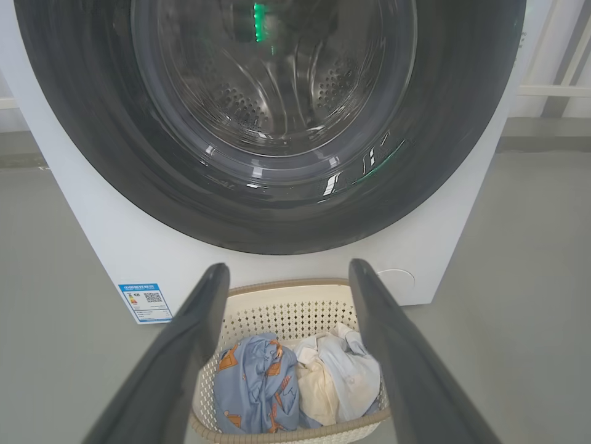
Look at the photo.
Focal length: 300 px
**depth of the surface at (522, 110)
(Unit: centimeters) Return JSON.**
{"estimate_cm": 133.6}

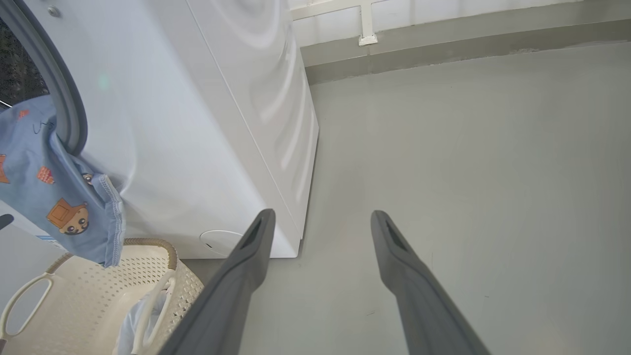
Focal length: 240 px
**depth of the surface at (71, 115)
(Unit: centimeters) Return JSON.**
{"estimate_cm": 26.0}

